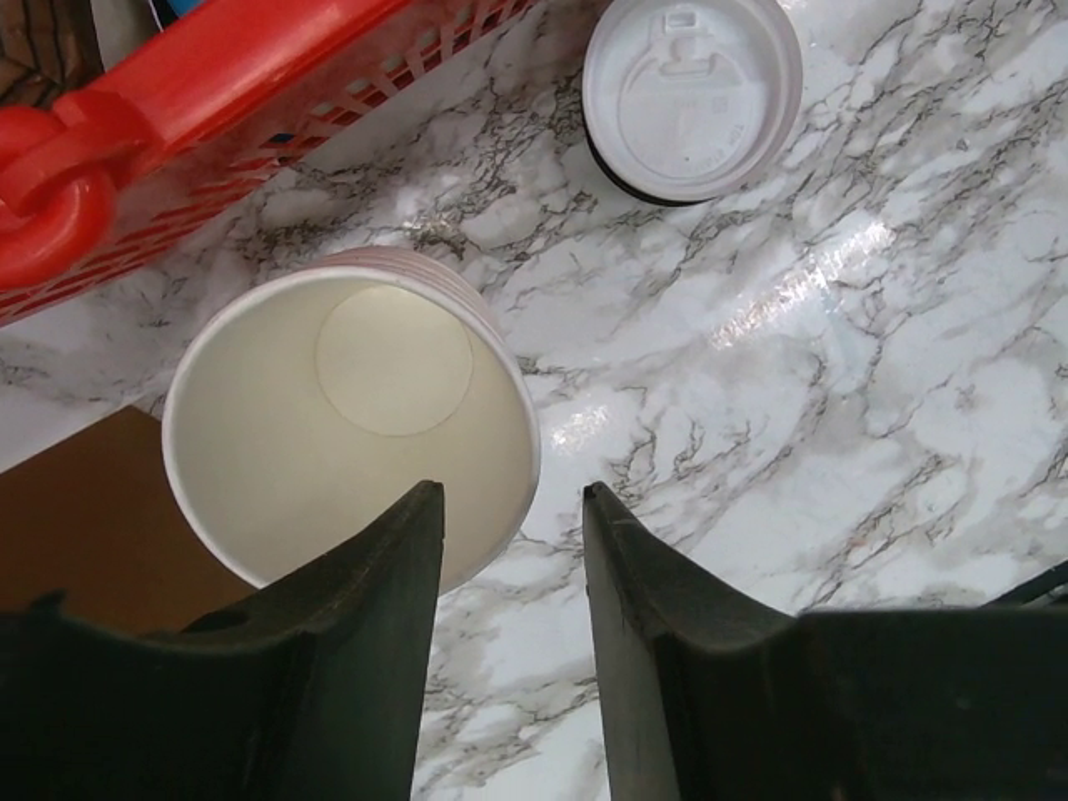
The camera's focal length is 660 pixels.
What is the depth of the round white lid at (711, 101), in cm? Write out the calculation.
True size ≈ 9.3 cm
Opposite edges: (583, 101), (798, 101)
Size in the image = 798 − 583 = 215 px
Distance = focal length × true size ÷ size in the image = 660 × 9.3 ÷ 215 = 28.5 cm
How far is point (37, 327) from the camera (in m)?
0.328
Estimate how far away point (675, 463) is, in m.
0.378
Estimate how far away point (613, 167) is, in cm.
28.8
